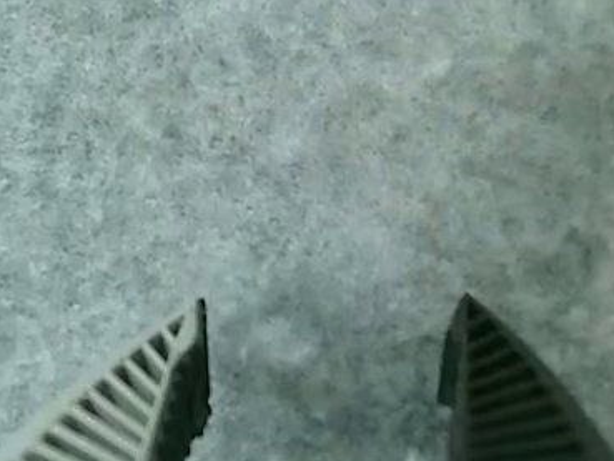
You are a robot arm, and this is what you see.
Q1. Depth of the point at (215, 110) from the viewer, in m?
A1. 0.144 meters

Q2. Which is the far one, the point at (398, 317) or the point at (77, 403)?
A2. the point at (398, 317)

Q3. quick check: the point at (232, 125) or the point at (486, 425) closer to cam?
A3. the point at (486, 425)

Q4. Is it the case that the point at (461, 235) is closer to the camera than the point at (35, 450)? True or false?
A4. false

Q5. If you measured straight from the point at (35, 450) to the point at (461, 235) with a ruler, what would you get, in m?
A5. 0.083 meters

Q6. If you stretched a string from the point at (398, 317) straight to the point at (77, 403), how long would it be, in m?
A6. 0.061 meters

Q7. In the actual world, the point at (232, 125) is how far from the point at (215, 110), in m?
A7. 0.004 meters

